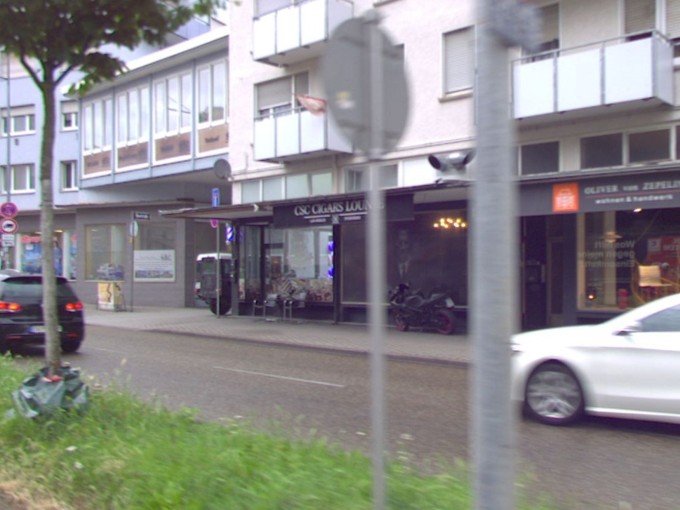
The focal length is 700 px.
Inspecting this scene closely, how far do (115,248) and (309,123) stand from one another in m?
15.4

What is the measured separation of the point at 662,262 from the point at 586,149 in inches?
174

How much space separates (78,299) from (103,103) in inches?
788

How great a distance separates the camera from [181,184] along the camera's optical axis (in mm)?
29161

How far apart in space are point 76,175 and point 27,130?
20.4 ft

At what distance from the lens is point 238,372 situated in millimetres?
11348

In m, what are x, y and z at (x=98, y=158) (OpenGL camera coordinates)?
(-9.90, 3.90, -30.98)

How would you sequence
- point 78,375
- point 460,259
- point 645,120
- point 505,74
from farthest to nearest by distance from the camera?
point 460,259 > point 645,120 > point 78,375 > point 505,74

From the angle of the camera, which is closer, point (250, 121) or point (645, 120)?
point (645, 120)

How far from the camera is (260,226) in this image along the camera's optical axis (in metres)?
22.2

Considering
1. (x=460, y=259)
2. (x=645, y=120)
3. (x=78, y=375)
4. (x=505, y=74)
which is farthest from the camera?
(x=460, y=259)

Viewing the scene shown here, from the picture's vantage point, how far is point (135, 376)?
10.8 metres

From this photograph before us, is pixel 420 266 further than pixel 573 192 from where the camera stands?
Yes

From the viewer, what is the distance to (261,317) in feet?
74.7

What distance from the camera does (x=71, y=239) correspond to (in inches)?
1388

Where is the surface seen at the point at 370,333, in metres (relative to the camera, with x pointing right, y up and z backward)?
(0.80, -1.90, -17.51)

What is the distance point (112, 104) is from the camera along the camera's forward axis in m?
29.9

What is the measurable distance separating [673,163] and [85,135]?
25.9m

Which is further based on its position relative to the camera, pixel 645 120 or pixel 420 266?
pixel 420 266

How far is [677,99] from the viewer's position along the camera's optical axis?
497 inches

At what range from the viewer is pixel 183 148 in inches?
1036

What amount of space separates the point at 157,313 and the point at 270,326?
9142 mm

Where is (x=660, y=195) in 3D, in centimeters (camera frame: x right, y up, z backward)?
(516, 94, -1072)
